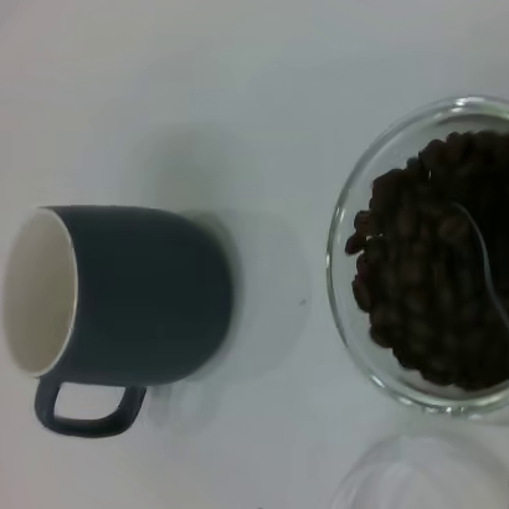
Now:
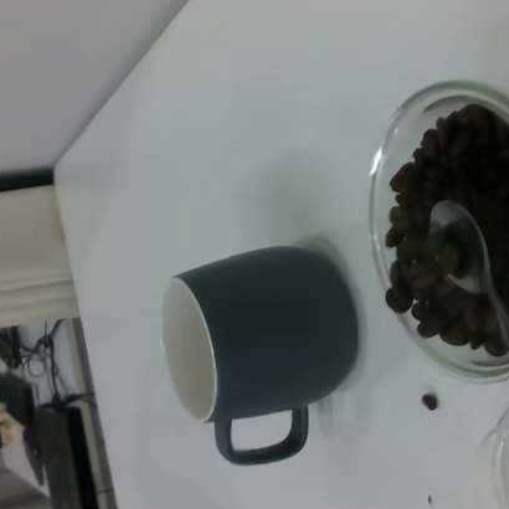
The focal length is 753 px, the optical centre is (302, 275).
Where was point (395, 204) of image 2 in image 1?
[366, 208]
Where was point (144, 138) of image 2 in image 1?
[25, 49]
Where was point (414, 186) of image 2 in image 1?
[397, 195]
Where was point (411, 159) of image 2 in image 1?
[403, 166]
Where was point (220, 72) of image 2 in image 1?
[147, 10]
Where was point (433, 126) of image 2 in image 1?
[443, 138]
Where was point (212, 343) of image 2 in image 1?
[80, 294]
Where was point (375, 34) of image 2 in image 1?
[347, 29]
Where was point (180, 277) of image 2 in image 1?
[52, 210]
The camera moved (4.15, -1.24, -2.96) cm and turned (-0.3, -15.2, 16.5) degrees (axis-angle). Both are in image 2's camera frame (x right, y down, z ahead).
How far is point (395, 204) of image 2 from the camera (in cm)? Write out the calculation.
Match in image 1: (366, 208)
Lens distortion: small
Without the rotation = (366, 208) rotated by (0.3, 15.2, -16.5) degrees = (550, 154)
Shift in x = 550 - 395 = 155 px
Pixels from centre = 550 - 302 = 248 px
Depth = (focal length · move right - pixels from centre · move ahead) / shift = (753 · 4.15 - 248 · (-2.96)) / 155 = (3124.95 - (-734.08)) / 155 = 3859.03 / 155 = 24.9 cm
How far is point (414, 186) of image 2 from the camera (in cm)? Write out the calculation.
Match in image 1: (397, 195)
Lens distortion: small
Without the rotation = (397, 195) rotated by (0.3, 15.2, -16.5) degrees = (579, 130)
Shift in x = 579 - 414 = 165 px
Pixels from centre = 579 - 302 = 277 px
Depth = (focal length · move right - pixels from centre · move ahead) / shift = (753 · 4.15 - 277 · (-2.96)) / 165 = (3124.95 - (-819.92)) / 165 = 3944.87 / 165 = 23.9 cm
